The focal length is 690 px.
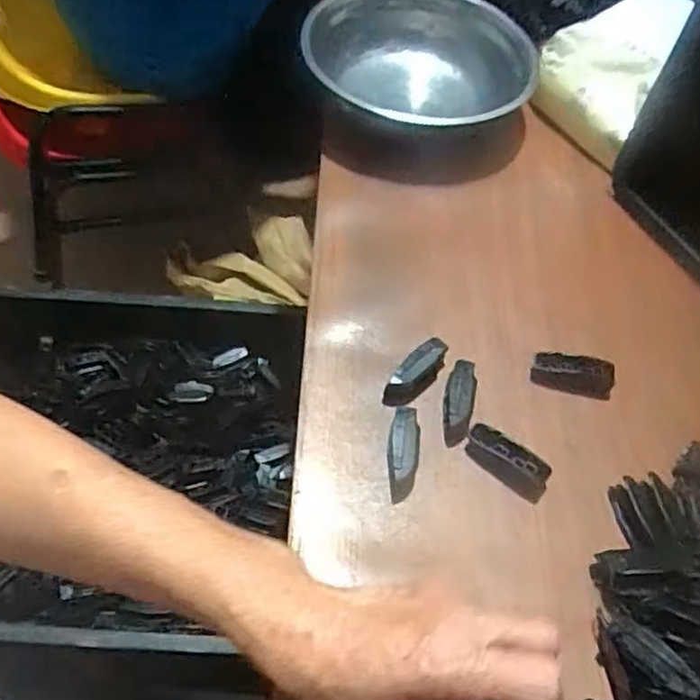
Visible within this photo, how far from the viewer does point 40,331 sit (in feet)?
2.964

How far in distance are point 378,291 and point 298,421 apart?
0.421ft

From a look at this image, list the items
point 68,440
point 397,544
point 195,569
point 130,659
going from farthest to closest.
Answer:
point 130,659 → point 397,544 → point 68,440 → point 195,569

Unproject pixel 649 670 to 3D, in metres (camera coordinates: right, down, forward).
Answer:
(0.154, 0.166, 0.351)

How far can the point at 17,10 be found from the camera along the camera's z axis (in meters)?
1.067

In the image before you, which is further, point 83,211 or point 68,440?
point 83,211

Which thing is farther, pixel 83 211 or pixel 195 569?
pixel 83 211

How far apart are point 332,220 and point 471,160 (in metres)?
0.185

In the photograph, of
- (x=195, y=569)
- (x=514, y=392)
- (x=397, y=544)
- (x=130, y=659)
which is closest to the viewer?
(x=195, y=569)

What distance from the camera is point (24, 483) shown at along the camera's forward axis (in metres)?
0.310

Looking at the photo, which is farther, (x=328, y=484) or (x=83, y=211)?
(x=83, y=211)

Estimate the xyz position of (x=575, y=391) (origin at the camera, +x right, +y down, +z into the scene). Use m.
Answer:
(0.161, 0.030, 0.493)

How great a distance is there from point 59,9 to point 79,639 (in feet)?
2.922

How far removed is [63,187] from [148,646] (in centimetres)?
69.4

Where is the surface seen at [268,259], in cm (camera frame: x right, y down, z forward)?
(-13.3, -14.7, 113.6)

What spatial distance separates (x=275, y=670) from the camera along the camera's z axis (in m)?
0.290

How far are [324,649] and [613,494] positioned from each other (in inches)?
9.52

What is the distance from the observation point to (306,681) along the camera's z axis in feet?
0.940

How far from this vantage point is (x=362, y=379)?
0.480 m

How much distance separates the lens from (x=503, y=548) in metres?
0.418

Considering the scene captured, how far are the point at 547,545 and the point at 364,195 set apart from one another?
332 mm

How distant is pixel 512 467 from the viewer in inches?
17.41

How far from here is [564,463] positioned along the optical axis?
1.507 ft
